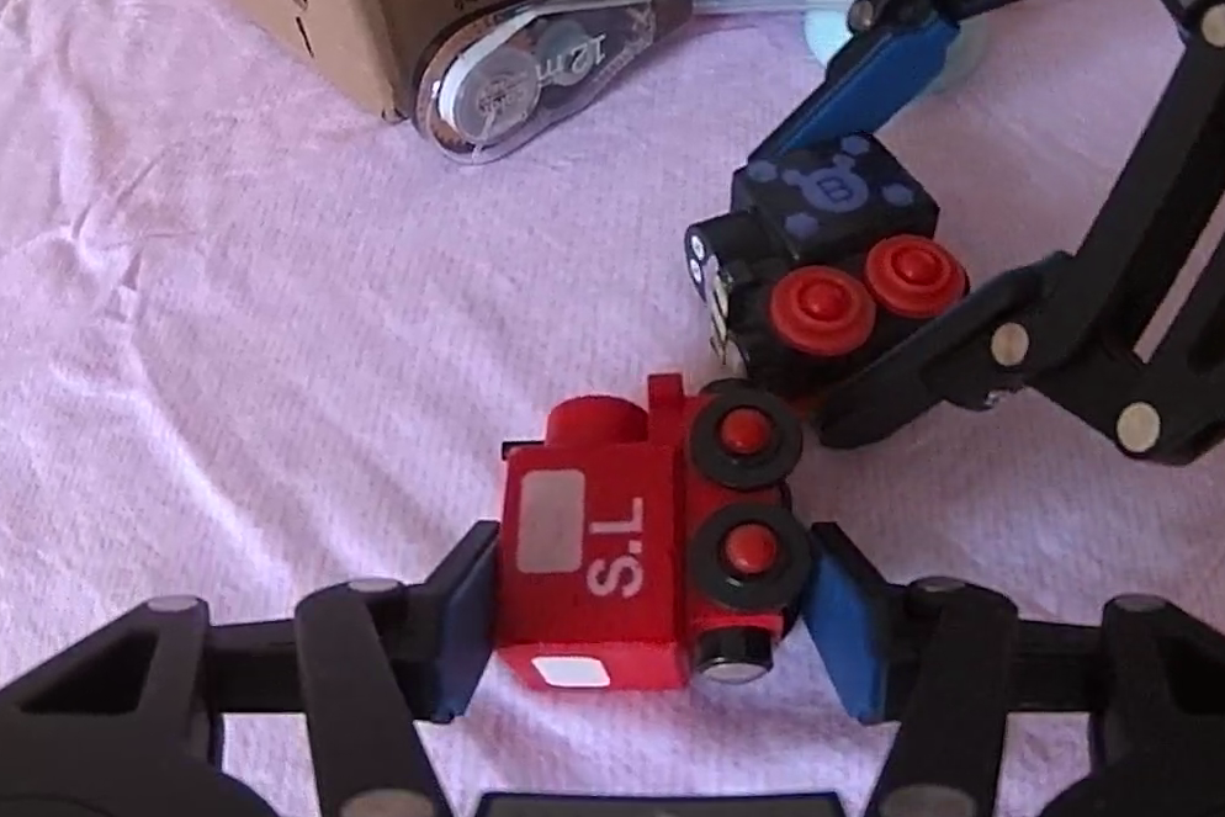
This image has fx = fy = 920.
The estimated width of the red toy engine at x=652, y=545 is 4.8 cm.
The actual distance between the pink cloth at x=173, y=323 and the red toy engine at x=652, y=545 is close to 13.8 cm.
In this image, the depth of the red toy engine at x=652, y=545 is roughly 13.8 cm.
